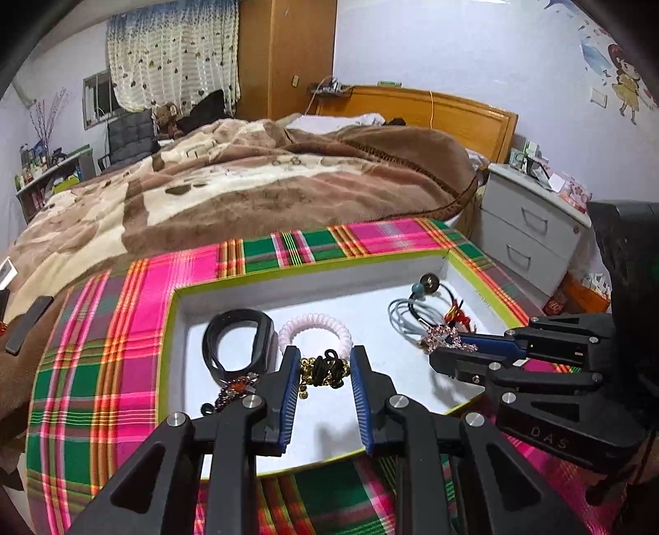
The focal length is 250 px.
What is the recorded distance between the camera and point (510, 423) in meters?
0.073

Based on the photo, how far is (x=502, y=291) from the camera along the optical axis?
0.856 feet

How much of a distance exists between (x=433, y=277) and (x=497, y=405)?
0.173 metres

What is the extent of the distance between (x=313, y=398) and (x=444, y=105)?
1.431m

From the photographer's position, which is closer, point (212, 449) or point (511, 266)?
point (212, 449)

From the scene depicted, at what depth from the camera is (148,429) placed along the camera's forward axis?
12.6cm

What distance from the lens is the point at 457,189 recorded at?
673 millimetres

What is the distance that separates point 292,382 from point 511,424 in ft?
0.311

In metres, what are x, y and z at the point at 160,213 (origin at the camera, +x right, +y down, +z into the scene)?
(-0.399, -0.177, 0.493)

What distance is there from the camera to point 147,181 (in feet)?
2.078

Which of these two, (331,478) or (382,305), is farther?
(382,305)

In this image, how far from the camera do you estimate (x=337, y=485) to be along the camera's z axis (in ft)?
0.383

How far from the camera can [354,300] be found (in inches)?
9.22

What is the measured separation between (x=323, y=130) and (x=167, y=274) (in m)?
1.303

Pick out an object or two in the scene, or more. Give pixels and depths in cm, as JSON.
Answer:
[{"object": "brown blanket", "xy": [267, 177], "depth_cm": 64.1}, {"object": "white tray", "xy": [329, 427], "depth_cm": 14.6}, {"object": "white nightstand", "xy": [531, 230], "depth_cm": 61.1}]

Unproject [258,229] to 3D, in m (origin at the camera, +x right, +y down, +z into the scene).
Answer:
(-0.127, -0.108, 0.450)

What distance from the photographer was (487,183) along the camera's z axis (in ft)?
2.222
